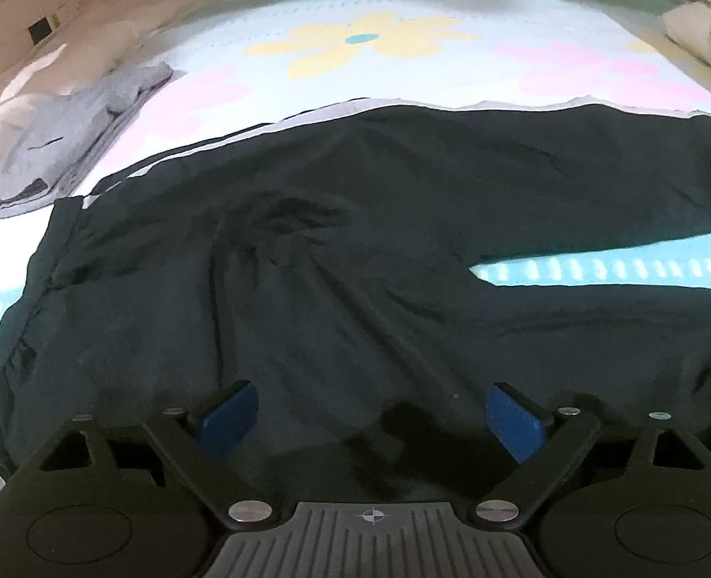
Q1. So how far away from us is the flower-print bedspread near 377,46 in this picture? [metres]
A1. 0.513

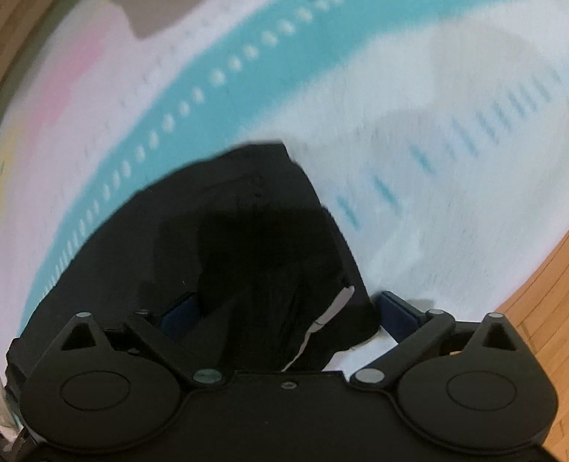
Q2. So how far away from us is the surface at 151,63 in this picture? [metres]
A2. 0.228

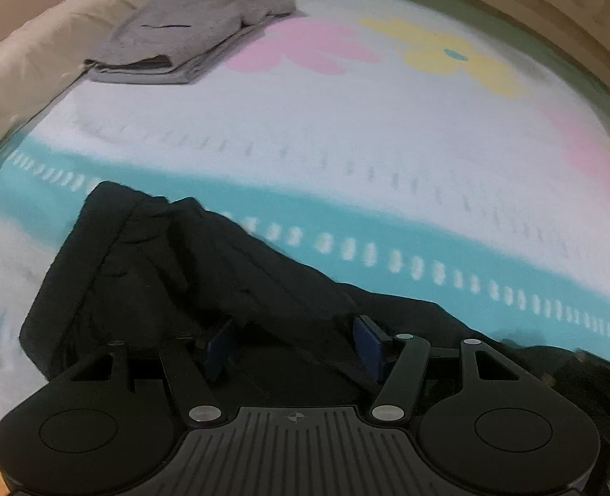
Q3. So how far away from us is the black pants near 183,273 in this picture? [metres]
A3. 0.143

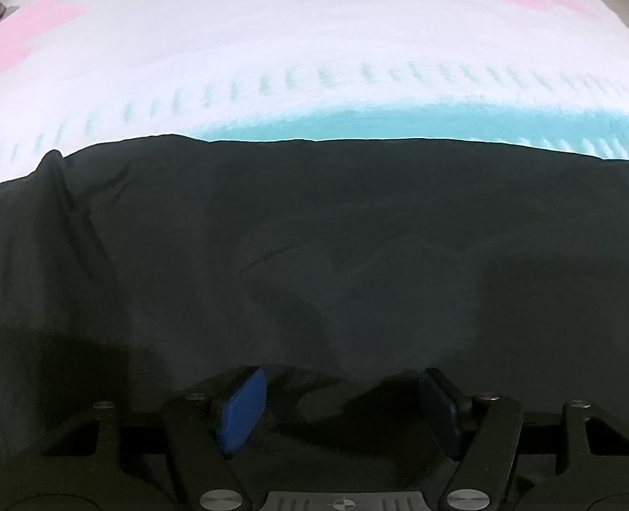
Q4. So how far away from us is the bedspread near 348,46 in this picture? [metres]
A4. 0.273

